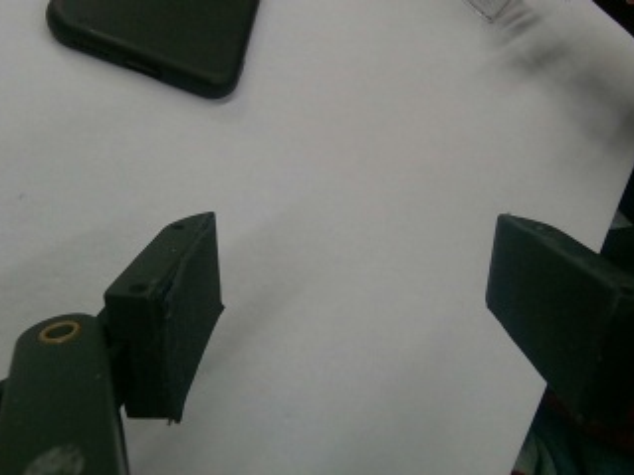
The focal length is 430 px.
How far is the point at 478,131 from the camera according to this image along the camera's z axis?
264 millimetres

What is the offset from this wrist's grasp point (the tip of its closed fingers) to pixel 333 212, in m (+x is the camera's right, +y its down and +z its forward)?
(-0.001, -0.013, 0.075)

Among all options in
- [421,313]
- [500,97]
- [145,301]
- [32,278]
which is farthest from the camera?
[500,97]

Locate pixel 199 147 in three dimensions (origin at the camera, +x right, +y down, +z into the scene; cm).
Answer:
(-4.8, -3.7, 17.4)

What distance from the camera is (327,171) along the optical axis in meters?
0.20

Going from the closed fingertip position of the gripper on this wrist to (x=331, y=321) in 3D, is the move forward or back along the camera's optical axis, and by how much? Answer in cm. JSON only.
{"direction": "forward", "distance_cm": 5.0}

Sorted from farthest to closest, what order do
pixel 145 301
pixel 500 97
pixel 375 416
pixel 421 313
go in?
pixel 500 97, pixel 421 313, pixel 375 416, pixel 145 301

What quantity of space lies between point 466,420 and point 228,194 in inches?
5.02

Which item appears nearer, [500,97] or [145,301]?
[145,301]

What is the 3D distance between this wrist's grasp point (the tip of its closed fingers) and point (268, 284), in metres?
0.06

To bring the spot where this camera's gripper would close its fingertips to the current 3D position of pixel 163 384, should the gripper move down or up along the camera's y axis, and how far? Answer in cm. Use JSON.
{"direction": "down", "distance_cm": 2.2}

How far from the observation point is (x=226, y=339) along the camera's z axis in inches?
5.61

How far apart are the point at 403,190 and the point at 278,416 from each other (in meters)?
0.12

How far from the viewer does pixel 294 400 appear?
14.2cm

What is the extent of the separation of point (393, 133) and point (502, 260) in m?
0.14

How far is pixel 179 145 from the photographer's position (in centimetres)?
17.0

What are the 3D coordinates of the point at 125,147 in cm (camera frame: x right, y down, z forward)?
(-7.2, -3.4, 16.0)

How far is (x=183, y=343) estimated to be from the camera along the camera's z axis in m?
0.08

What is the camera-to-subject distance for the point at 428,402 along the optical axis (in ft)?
0.54

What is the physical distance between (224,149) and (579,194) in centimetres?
23.2

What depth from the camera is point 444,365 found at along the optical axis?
0.17 metres

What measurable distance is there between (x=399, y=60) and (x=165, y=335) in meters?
0.24

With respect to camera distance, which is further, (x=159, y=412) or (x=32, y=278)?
(x=32, y=278)

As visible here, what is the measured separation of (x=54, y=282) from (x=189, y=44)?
0.379 feet

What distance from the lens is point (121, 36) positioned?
0.564ft

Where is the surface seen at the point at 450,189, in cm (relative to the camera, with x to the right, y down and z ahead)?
(7.0, -2.6, 22.7)

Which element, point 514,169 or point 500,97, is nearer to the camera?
point 514,169
